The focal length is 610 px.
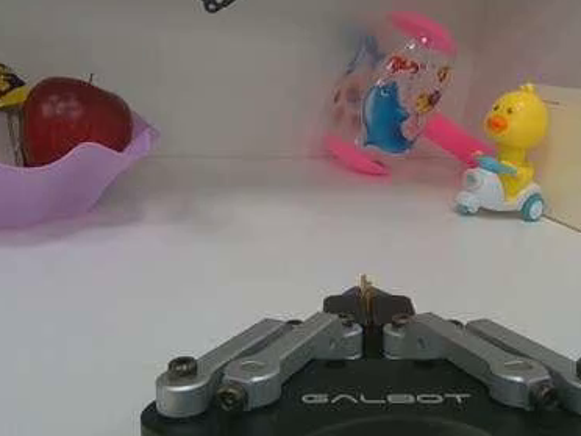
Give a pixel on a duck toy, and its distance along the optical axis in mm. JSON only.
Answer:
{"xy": [508, 152], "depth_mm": 549}

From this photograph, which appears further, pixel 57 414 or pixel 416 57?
pixel 416 57

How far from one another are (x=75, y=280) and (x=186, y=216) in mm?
130

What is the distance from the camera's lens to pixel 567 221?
0.562 meters

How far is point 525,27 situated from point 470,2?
0.080 metres

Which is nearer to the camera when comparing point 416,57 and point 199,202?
point 199,202

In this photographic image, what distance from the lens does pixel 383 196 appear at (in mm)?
587

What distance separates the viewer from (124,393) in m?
0.259

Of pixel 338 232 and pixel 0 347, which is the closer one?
pixel 0 347

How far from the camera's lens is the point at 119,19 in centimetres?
54.7

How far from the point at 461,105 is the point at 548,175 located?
26.0 cm

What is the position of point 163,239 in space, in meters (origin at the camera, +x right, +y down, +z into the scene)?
(-0.083, 0.014, 0.413)

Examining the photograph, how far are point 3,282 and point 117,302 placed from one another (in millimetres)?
60

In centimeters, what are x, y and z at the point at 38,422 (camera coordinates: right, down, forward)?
(-9.2, 7.5, 23.7)

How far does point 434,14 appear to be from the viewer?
72.3 cm

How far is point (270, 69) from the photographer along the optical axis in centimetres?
64.0

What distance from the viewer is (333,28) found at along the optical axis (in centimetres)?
66.1

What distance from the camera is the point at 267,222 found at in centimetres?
47.1
